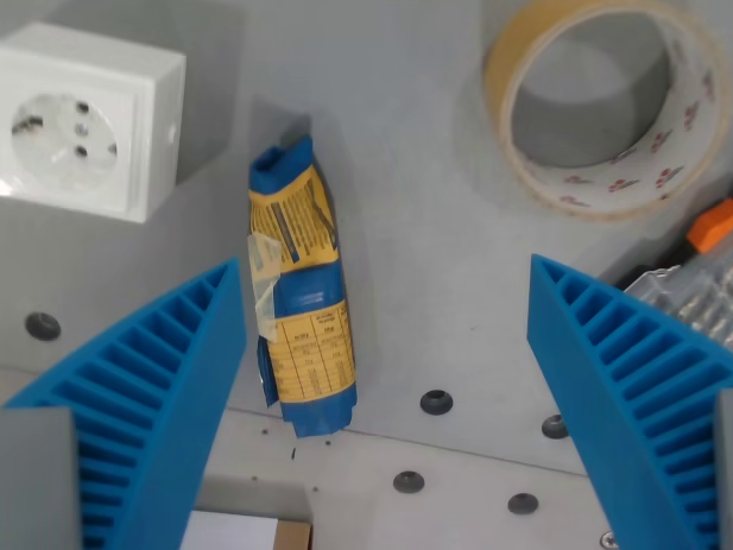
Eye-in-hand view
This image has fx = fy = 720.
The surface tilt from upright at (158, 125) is 4 degrees.
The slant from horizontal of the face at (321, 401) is 9 degrees.
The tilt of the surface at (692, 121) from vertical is 2 degrees.
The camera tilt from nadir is 28 degrees.
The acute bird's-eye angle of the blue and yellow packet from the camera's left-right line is 85 degrees.
